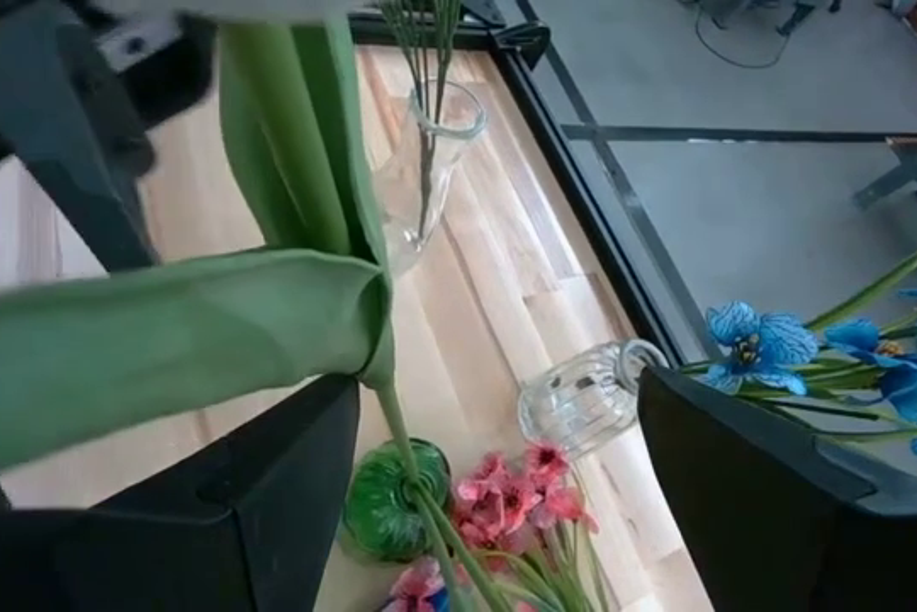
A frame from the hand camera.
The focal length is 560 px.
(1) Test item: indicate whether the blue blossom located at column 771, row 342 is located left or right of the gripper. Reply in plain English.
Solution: Aligning the TCP with the blue blossom located at column 771, row 342 requires a shift to the right.
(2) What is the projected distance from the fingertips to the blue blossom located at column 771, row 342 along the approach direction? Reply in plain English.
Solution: Projected onto the approach axis, the distance from the fingertips to the blue blossom located at column 771, row 342 comes to 4 cm.
